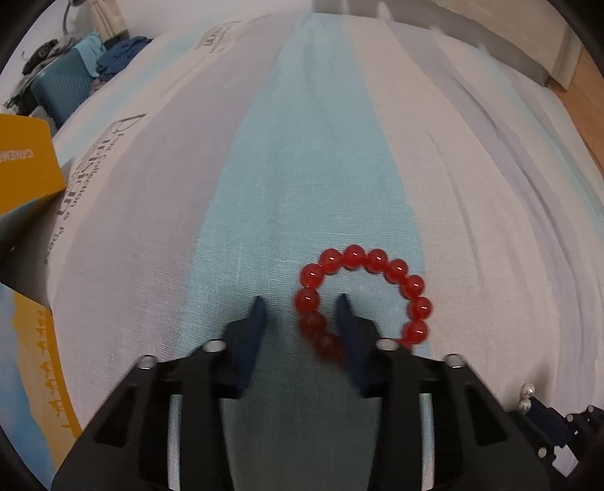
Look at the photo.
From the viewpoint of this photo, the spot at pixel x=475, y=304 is 114 mm away.
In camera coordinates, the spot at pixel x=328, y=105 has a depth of 217 mm.
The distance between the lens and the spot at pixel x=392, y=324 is 113 mm.
